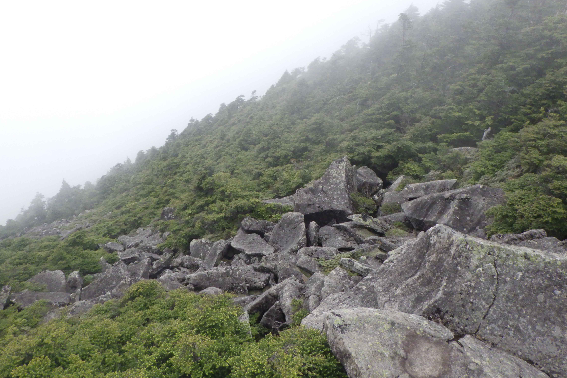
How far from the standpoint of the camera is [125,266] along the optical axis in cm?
1707

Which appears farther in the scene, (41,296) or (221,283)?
(41,296)

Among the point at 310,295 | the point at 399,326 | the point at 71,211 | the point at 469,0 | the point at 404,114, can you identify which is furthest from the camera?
the point at 469,0

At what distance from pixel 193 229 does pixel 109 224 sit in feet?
51.9

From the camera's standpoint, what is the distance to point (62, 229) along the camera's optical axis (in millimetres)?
42654

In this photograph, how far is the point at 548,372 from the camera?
4709 mm

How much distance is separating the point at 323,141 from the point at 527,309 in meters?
28.4

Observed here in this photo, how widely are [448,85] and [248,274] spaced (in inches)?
1340

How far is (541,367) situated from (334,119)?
36.1 m

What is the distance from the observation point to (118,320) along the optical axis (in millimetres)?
10130

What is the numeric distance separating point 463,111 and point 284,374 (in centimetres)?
2978

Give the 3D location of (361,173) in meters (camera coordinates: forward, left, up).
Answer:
(24.18, -6.83, 1.38)

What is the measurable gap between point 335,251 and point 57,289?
56.4 feet

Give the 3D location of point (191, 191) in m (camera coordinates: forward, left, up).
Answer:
(29.05, 9.44, -0.27)

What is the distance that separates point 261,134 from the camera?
136 feet

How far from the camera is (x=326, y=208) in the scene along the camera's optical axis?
19.2 m

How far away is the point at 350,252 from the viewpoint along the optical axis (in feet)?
44.7

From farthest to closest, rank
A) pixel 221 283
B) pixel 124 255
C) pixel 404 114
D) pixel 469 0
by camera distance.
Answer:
1. pixel 469 0
2. pixel 404 114
3. pixel 124 255
4. pixel 221 283

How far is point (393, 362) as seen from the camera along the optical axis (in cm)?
491

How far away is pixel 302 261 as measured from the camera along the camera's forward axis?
1335cm

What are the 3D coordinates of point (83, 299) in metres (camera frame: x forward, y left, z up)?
(15.17, 10.58, -5.87)

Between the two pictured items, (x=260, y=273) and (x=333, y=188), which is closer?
(x=260, y=273)

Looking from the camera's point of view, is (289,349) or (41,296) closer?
(289,349)
